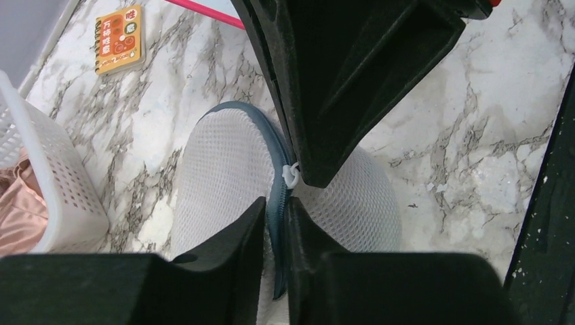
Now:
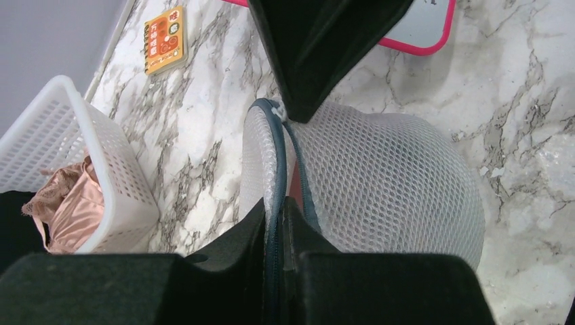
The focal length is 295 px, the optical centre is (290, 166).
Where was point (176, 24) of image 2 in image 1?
[133, 24]
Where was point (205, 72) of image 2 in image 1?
[165, 77]
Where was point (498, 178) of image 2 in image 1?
[441, 193]
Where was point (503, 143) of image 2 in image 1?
[446, 162]
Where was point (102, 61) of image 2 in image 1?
[41, 54]
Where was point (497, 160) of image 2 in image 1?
[441, 177]
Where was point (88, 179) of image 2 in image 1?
[23, 186]
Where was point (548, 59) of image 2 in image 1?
[481, 91]
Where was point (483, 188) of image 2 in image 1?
[430, 202]
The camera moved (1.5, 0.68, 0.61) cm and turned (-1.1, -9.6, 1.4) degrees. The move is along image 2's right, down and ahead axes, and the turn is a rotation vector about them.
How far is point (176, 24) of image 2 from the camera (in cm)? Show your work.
In image 1: (133, 24)
Lens distortion: small
Without the rotation = (133, 24) rotated by (1.1, 9.6, -1.4) degrees = (187, 30)
Disparity in x = 187 - 176 = 11 px
Pixels from centre = 187 - 290 = -103 px
Depth = (focal length × move right - pixels from centre × move ahead) / disparity = (295 × 1.5 - (-103) × 0.61) / 11 = (442.5 - (-62.83)) / 11 = 505.33 / 11 = 45.9 cm
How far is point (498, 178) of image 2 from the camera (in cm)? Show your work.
In image 1: (441, 193)
Lens distortion: small
Without the rotation = (441, 193) rotated by (1.1, 9.6, -1.4) degrees = (510, 185)
Disparity in x = 510 - 498 = 12 px
Pixels from centre = 510 - 290 = 220 px
Depth = (focal length × move right - pixels from centre × move ahead) / disparity = (295 × 1.5 - 220 × 0.61) / 12 = (442.5 - 134.2) / 12 = 308.3 / 12 = 25.7 cm
